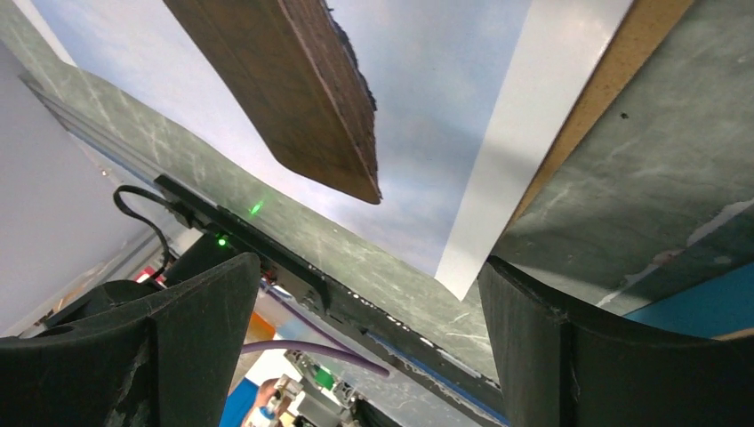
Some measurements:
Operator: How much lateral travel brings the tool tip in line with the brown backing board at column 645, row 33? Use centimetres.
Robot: 5.4 cm to the right
